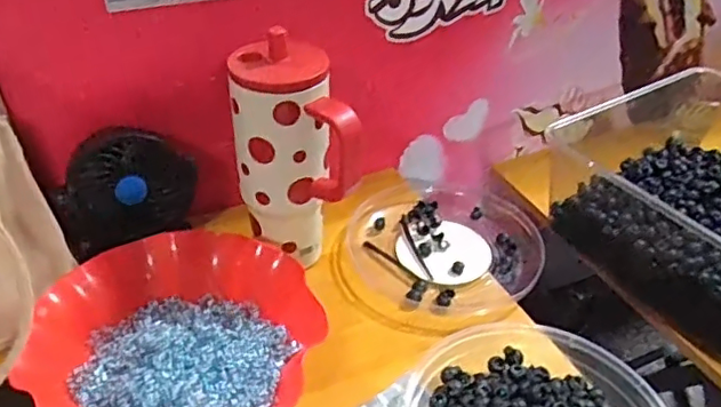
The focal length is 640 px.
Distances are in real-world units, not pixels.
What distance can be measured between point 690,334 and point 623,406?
0.175m

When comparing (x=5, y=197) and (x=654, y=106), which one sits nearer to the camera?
(x=5, y=197)

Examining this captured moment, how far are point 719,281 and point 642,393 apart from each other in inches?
6.71

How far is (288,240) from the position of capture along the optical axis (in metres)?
0.624

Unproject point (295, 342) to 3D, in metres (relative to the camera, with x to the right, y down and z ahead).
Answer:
(-0.053, 0.113, 0.522)

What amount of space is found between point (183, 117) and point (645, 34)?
0.633 metres

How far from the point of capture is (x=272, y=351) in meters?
0.514

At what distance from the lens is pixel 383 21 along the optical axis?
68.0 cm

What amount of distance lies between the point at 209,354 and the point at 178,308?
3.42 inches

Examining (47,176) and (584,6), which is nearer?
(47,176)

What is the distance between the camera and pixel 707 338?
61.6 cm

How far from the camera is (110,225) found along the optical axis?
59.4cm

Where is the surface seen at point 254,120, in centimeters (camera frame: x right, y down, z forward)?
(-9.1, -7.1, 54.5)

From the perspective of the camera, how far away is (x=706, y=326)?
0.613 meters

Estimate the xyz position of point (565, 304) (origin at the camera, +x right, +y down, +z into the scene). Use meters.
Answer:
(0.420, 0.207, 1.309)

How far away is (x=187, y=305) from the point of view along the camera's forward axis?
0.572m

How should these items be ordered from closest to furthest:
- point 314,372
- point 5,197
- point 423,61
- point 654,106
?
1. point 5,197
2. point 314,372
3. point 423,61
4. point 654,106

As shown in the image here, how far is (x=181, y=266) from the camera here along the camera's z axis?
0.589 meters

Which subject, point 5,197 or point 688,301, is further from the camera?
point 688,301

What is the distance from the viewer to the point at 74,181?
0.569m

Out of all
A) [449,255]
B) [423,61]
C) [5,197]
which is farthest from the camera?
[423,61]

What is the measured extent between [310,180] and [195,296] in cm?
15.1

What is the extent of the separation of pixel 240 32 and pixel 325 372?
1.082ft
